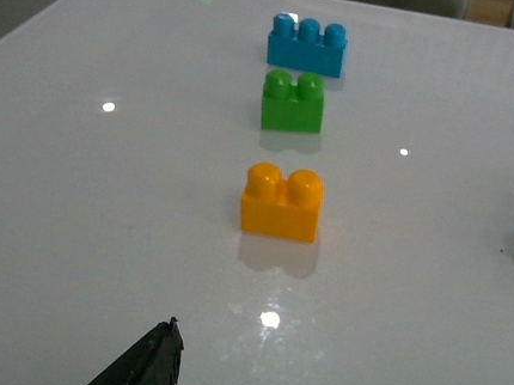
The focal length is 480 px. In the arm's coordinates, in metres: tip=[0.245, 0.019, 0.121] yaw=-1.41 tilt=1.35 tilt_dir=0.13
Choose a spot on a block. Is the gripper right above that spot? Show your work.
Block: at (279, 207)
Where the gripper would land: below the image
Offset right in the image ≈ -0.015 m
Offset up in the image ≈ 0.216 m
Image right, in the arm's axes = (cos(yaw), sin(yaw)) = (cos(-1.41), sin(-1.41)) = (0.160, -0.987)
Image up, in the arm's axes = (-sin(yaw), cos(yaw)) = (0.987, 0.160)
Move = offset right × image right + offset up × image up = -0.015 × (0.160, -0.987) + 0.216 × (0.987, 0.160) = (0.211, 0.049) m
New position = tip + move = (0.245, 0.019) + (0.211, 0.049) = (0.456, 0.068) m
Length of the move = √(0.211² + 0.049²) = 0.217 m
Lined up (within 0.02 m)? 0.217 ≥ 0.02, so no
